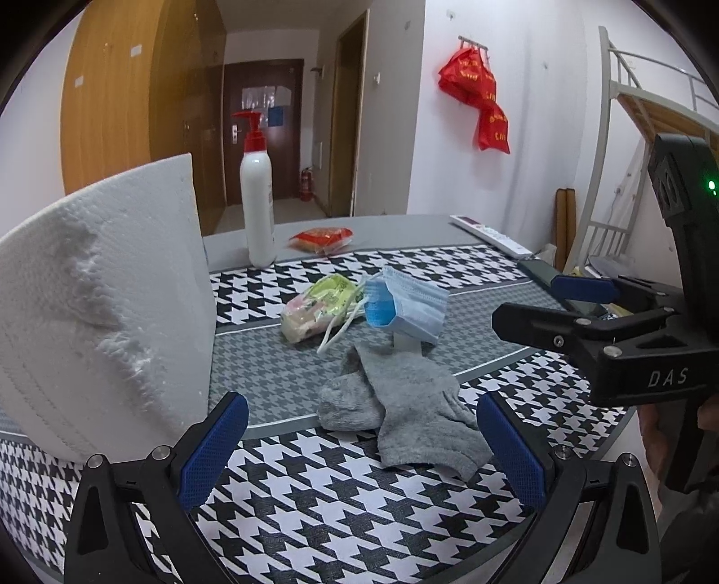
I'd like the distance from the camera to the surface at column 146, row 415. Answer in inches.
3.6 in
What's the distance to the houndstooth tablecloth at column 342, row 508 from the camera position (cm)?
12.4 cm
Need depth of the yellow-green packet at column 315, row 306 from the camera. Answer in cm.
22.1 cm
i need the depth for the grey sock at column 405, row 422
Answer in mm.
156 mm
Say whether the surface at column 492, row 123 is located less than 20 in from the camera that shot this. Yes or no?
no
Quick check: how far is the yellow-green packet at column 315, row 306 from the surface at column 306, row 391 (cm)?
7.0 cm
